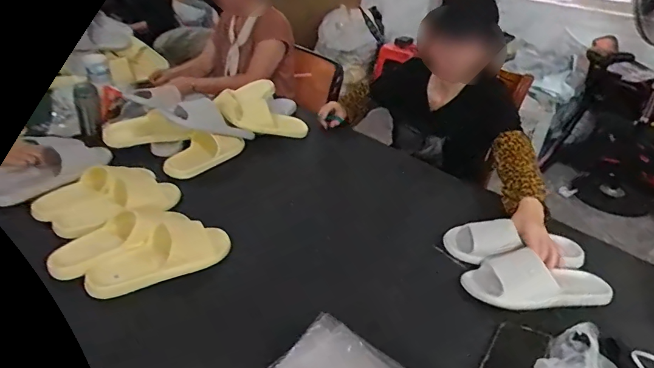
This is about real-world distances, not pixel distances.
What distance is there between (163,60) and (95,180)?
94.8 centimetres

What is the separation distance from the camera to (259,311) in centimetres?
84.9

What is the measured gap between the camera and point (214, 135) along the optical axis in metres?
1.126

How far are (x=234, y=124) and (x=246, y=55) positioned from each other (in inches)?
35.70

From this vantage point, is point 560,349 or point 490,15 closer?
point 560,349

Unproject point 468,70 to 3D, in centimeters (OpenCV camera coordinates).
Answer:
(42.3, -34.0, 133.6)

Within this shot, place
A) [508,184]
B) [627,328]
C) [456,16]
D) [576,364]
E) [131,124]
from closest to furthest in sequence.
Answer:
[576,364] < [627,328] < [508,184] < [131,124] < [456,16]

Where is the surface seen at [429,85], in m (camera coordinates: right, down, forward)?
(0.317, -0.304, 1.382)

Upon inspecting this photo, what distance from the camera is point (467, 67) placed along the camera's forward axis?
132.9 centimetres

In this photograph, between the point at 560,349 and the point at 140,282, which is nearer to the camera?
the point at 560,349

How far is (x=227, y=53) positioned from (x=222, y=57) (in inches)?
1.90

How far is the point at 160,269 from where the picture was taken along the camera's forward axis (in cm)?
77.2

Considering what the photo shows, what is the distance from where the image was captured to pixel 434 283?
81.9 centimetres

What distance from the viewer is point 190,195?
3.227 feet

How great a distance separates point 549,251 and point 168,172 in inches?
33.35

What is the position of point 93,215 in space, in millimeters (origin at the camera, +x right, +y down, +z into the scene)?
(-478, 65, 912)

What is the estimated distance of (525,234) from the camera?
33.89 inches

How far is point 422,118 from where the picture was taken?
55.80 inches

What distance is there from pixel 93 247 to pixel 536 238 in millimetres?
821

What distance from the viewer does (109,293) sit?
735 mm

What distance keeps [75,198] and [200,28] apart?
151.5 centimetres

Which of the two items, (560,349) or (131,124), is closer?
(560,349)

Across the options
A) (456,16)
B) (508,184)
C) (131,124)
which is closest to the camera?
(508,184)
